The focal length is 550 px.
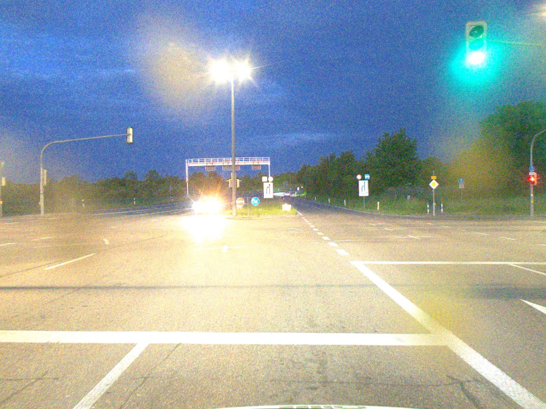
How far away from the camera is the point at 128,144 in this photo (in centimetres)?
4397

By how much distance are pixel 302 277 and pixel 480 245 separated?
9602mm

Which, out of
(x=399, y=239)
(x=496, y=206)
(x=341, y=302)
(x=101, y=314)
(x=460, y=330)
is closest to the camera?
(x=460, y=330)

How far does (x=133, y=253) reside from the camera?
15784 millimetres

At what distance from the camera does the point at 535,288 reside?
9464 millimetres

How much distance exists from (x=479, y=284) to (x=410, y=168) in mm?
60059

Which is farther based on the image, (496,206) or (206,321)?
(496,206)

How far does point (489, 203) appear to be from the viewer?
47.3 meters

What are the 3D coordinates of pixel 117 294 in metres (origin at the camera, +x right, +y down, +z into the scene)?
(-2.51, 1.39, 8.98)

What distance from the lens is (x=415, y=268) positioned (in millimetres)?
12316

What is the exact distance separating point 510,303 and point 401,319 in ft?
7.44

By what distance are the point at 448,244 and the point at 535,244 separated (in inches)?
117

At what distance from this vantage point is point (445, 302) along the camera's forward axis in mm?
8269

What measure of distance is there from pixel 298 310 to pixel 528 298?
3780 mm

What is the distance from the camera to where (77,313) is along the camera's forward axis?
7.58 meters

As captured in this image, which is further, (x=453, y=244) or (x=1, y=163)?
(x=1, y=163)

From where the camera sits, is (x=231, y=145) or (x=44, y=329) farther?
(x=231, y=145)

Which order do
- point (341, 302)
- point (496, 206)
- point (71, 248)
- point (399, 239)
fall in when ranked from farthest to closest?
1. point (496, 206)
2. point (399, 239)
3. point (71, 248)
4. point (341, 302)

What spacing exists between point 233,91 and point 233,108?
1261 mm

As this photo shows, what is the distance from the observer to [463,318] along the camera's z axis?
722 cm

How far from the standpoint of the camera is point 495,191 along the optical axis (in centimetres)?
5762

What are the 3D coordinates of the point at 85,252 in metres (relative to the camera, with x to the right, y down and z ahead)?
(-5.37, 1.32, 16.05)

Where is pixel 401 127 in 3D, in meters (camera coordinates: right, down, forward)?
(16.61, -9.41, 70.52)
